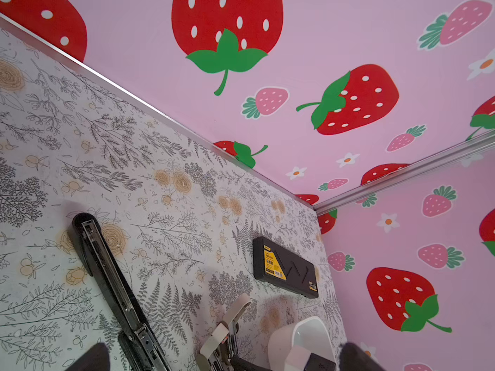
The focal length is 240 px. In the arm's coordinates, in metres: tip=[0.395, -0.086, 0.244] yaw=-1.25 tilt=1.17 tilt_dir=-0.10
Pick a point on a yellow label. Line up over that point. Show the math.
Yellow label: at (272, 267)
Where the gripper would land: (64, 367)
Gap right in the picture ≈ 0.345 m
Gap up in the picture ≈ 0.174 m
Picture right, in the arm's axes = (cos(yaw), sin(yaw)) = (cos(-1.25), sin(-1.25)) = (0.315, -0.949)
Picture up, in the arm's axes = (-sin(yaw), cos(yaw)) = (0.949, 0.315)
Move = gap right × picture right + gap up × picture up = 0.345 × (0.315, -0.949) + 0.174 × (0.949, 0.315) = (0.274, -0.273) m
New position = tip + move = (0.395, -0.086) + (0.274, -0.273) = (0.669, -0.359) m
Length of the move = √(0.274² + (-0.273)²) = 0.387 m
Lined up already (within 0.02 m)? 0.387 ≥ 0.02, so no
